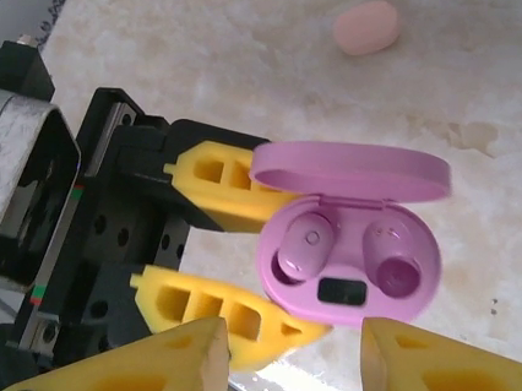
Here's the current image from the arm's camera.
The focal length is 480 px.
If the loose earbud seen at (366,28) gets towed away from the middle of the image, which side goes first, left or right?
Right

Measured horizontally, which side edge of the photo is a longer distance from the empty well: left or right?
Left

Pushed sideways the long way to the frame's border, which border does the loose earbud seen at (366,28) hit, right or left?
Left

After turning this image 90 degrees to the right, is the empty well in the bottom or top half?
Bottom

